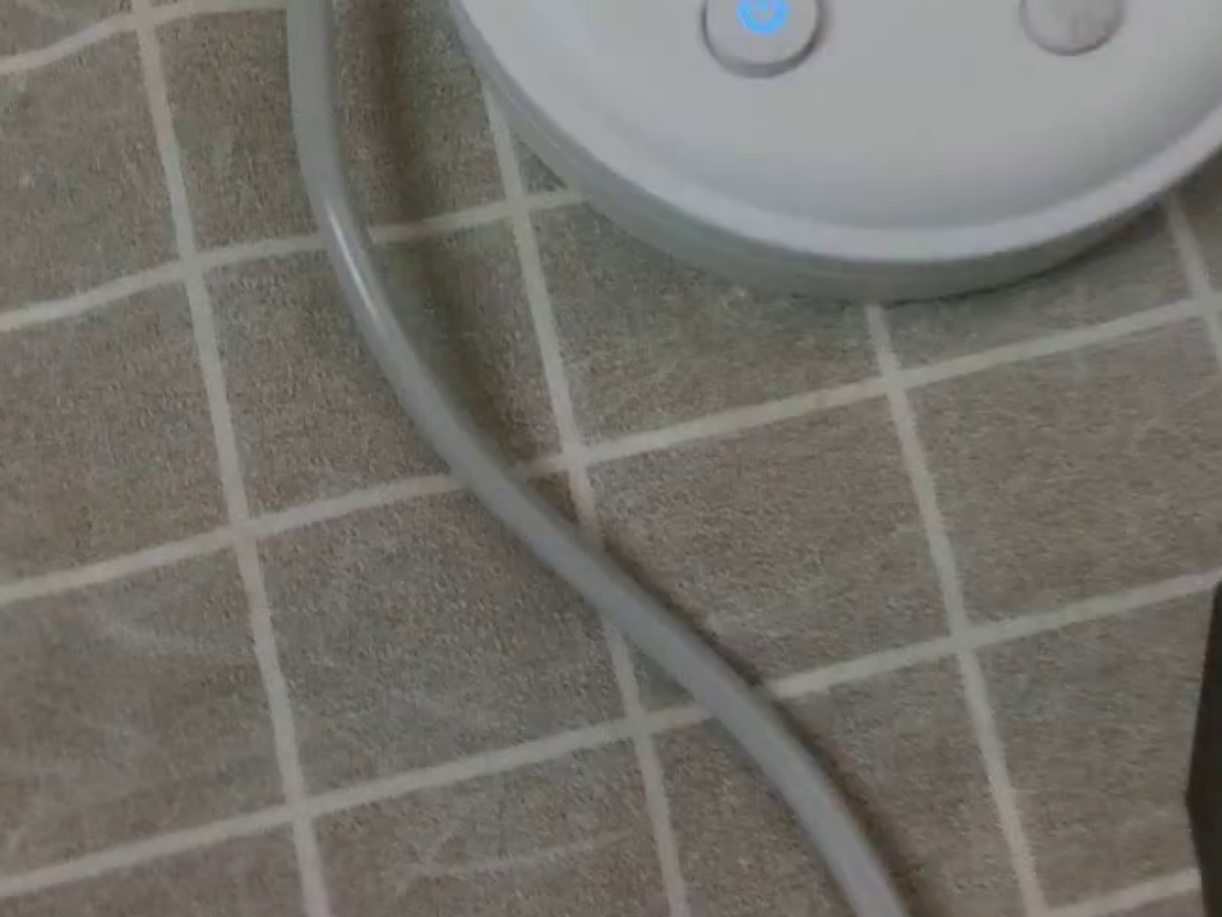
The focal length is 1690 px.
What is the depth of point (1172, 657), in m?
0.24
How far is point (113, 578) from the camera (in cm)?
23.3
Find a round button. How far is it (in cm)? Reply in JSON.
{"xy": [760, 23], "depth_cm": 22.2}
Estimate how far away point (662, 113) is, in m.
0.22
